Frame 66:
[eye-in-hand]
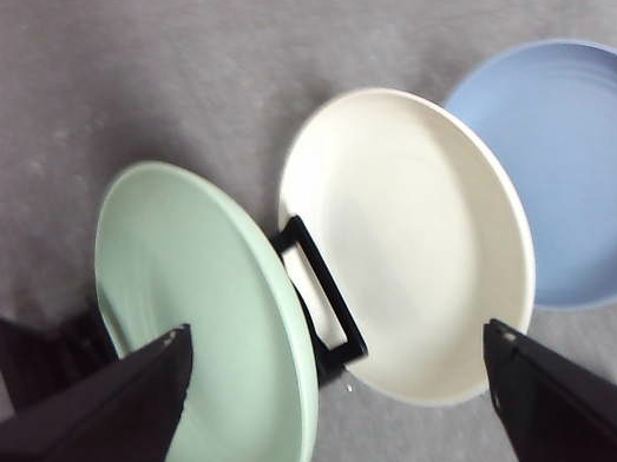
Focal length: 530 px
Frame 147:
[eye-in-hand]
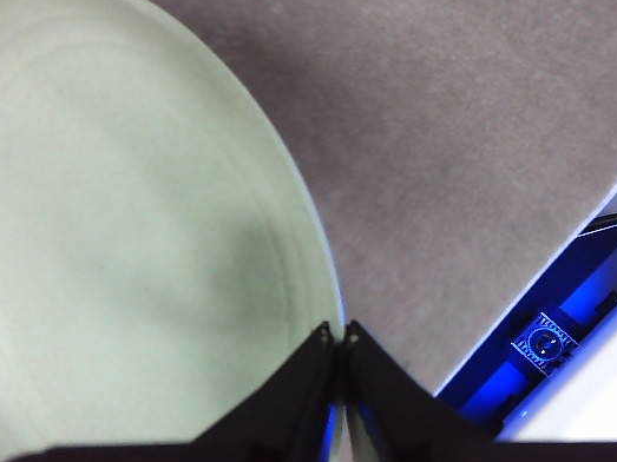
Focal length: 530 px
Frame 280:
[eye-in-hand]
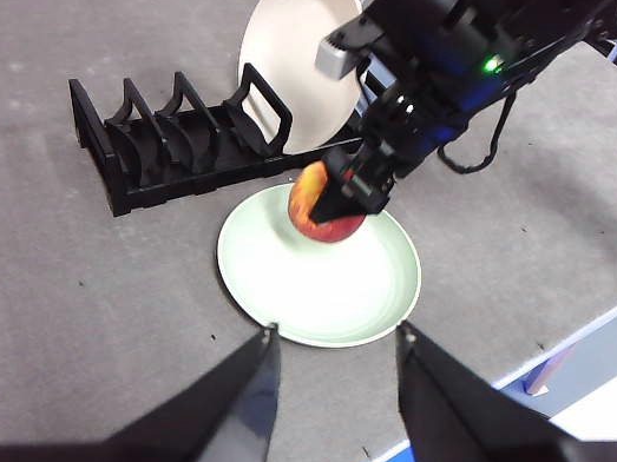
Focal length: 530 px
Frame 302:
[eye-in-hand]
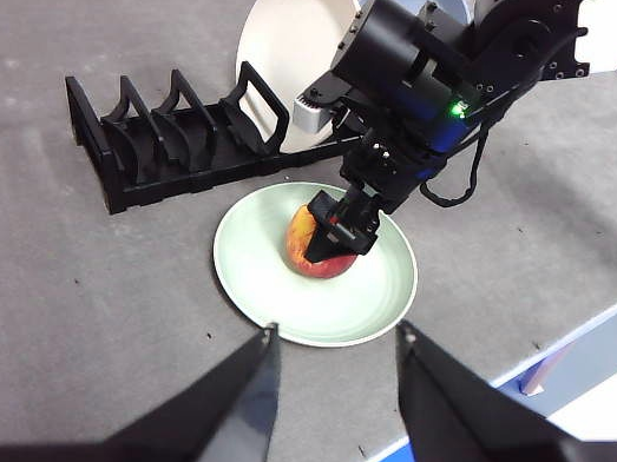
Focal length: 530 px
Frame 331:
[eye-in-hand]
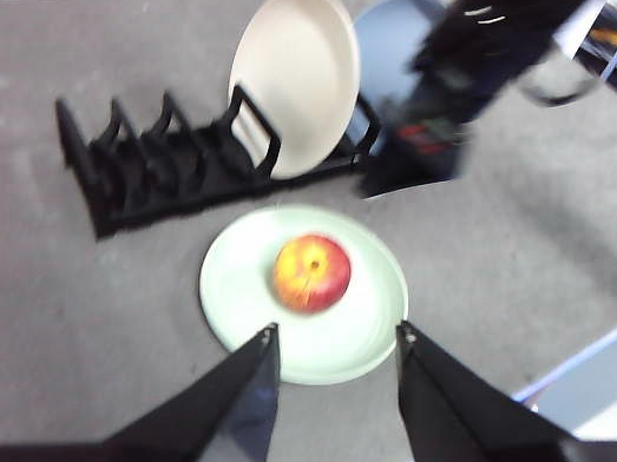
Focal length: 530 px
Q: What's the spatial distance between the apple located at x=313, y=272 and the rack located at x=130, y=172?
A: Roughly 232 millimetres.
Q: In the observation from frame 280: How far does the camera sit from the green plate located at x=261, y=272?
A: Roughly 520 millimetres.
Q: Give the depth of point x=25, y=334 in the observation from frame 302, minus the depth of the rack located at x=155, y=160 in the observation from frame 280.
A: -118 millimetres.
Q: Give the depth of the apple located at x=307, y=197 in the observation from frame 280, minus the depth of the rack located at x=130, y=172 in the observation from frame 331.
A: -91 millimetres.
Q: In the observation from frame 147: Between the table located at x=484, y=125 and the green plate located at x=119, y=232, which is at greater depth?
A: The table.
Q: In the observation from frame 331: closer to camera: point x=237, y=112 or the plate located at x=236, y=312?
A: The plate located at x=236, y=312.
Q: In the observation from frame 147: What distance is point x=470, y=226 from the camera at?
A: Roughly 303 millimetres.
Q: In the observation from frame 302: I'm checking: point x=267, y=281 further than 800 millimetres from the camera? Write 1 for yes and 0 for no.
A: 0
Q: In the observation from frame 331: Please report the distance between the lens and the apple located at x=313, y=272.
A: Roughly 475 millimetres.
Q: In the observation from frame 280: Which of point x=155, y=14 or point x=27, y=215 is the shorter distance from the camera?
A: Point x=27, y=215.
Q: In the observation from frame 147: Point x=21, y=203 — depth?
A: Roughly 196 millimetres.
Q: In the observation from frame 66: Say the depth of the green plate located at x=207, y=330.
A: Roughly 312 millimetres.
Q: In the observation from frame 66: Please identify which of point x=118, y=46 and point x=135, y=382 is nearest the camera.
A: Point x=135, y=382.
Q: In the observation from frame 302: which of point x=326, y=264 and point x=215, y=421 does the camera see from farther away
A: Point x=326, y=264.
